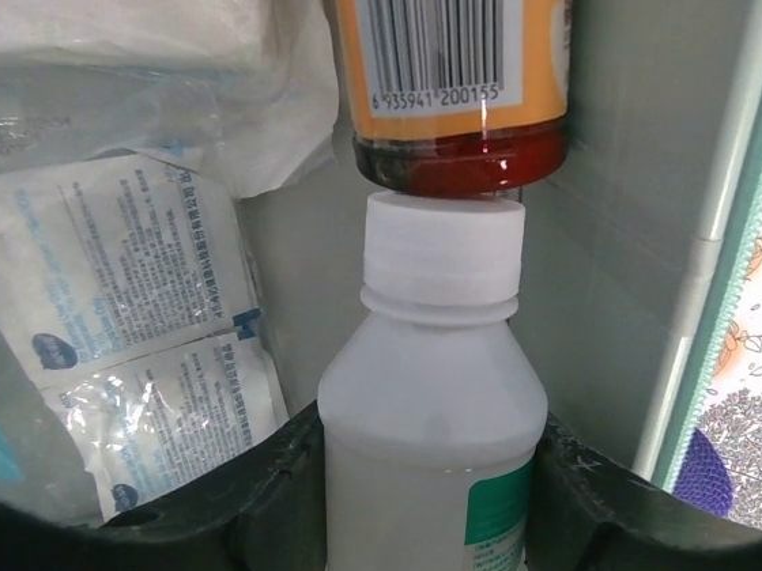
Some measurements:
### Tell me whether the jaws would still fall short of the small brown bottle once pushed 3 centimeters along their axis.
No.

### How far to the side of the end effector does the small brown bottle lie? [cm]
Right: 0.6 centimeters.

